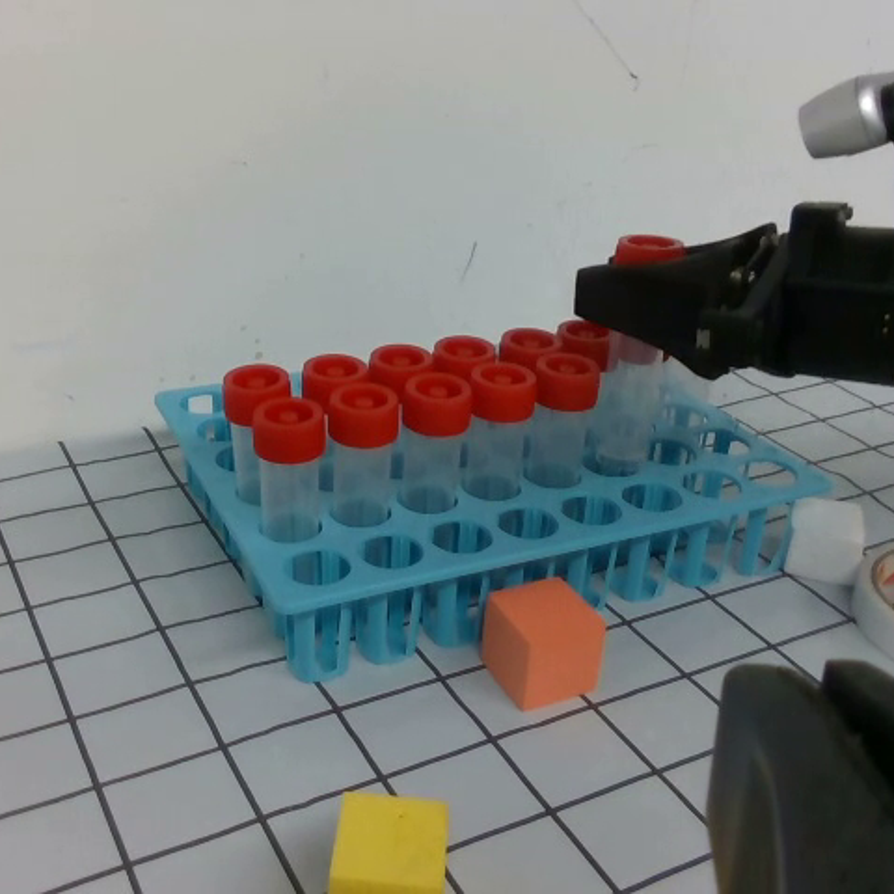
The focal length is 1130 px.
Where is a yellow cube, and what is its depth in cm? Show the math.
Position in the image: (393, 839)
Opposite edges: (336, 843), (446, 843)
Apparent size = 446 − 336 = 110 px
Physical size ≈ 3.3 cm
Distance from the camera = focal length × physical size / apparent size = 1130 × 3.3 / 110 = 33.9 cm
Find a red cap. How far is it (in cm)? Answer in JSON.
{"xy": [256, 382], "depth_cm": 47.8}
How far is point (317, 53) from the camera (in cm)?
58.7
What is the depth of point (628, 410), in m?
0.520
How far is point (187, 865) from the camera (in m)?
0.366
